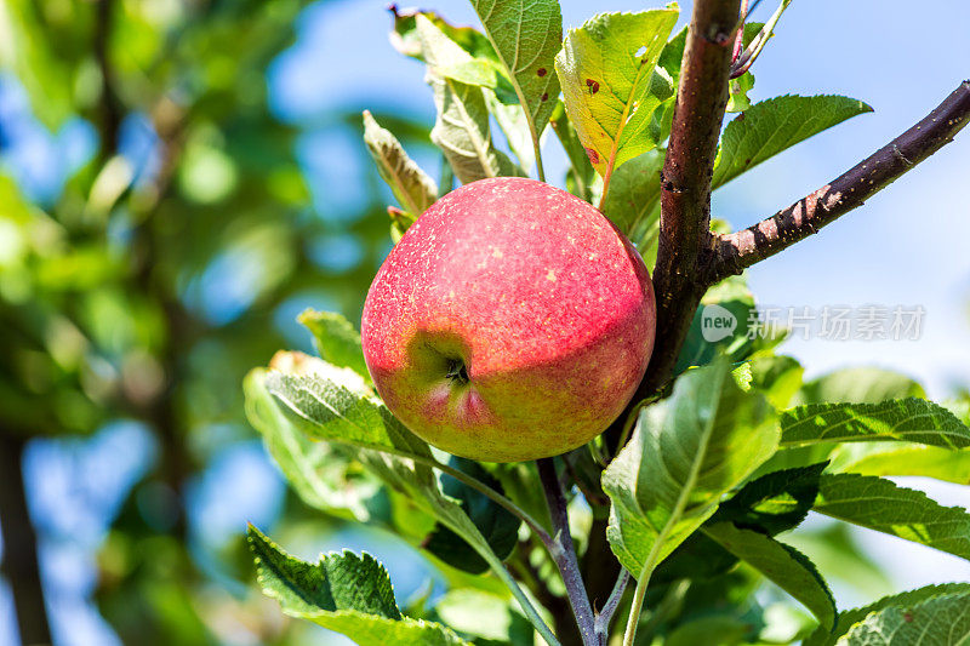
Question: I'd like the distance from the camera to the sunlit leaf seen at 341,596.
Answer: The depth of the sunlit leaf seen at 341,596 is 13.8 in.

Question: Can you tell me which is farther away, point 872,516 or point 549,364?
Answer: Ranking point 872,516 and point 549,364 by depth, the farther comes out as point 872,516.

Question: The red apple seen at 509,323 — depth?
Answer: From the lens, the red apple seen at 509,323 is about 13.2 in away.

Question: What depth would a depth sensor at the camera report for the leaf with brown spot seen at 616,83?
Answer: The leaf with brown spot seen at 616,83 has a depth from the camera of 13.9 in.

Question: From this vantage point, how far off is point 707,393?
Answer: Looking through the camera, point 707,393 is about 11.7 in away.

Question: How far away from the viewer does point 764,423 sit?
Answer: Point 764,423 is at a depth of 11.8 in.

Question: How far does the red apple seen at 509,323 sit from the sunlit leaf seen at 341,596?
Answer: The distance of the sunlit leaf seen at 341,596 from the red apple seen at 509,323 is about 3.3 in.

